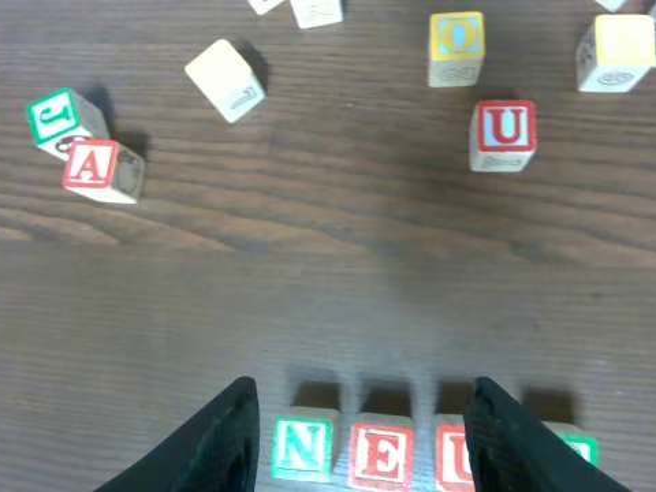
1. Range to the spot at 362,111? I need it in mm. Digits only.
279
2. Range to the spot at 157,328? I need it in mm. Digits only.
275
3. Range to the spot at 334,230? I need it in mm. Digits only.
268
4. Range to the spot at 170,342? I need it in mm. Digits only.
273
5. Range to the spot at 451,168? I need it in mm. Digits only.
262
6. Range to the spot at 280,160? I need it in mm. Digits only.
282
